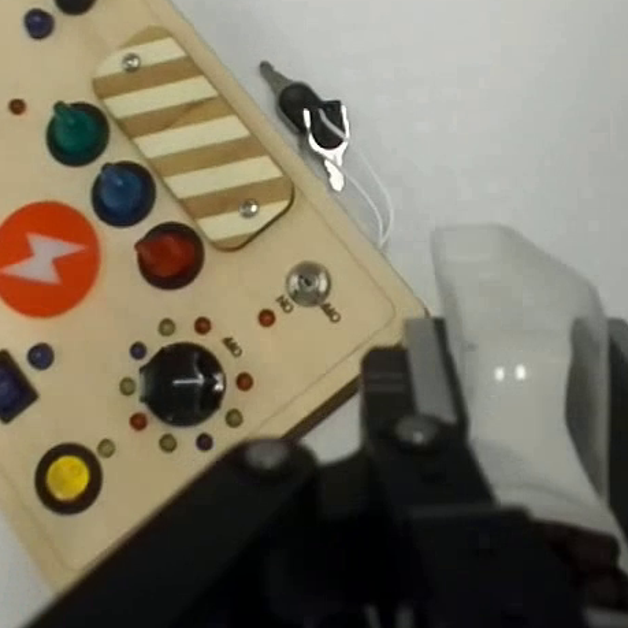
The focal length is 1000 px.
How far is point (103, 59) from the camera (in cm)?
35.0
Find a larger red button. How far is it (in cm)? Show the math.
Location: (43, 242)
Opposite edges: (45, 201), (45, 316)
Size in pixels = 316 - 201 = 115 px
Physical size ≈ 3.9 cm
Depth = focal length × physical size / size in pixels = 1000 × 3.9 / 115 = 33.9 cm
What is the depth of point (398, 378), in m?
0.15
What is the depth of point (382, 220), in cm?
35.6
